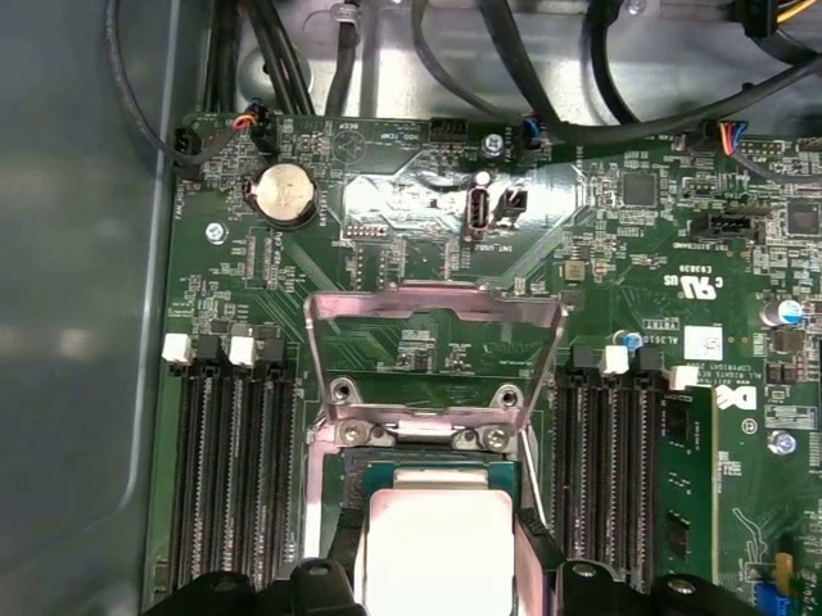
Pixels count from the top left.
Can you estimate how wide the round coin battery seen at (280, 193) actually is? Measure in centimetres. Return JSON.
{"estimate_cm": 2.2}
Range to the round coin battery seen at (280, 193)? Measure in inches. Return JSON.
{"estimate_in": 6.7}
